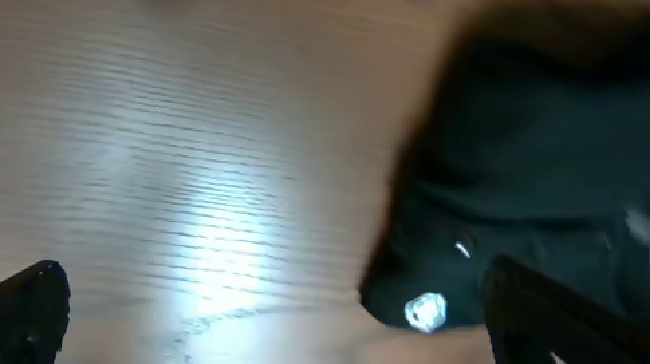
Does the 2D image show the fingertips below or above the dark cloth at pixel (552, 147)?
below

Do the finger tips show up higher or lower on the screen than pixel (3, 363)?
higher

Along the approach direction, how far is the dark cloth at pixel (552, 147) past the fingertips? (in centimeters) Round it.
9

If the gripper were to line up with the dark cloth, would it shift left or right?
right

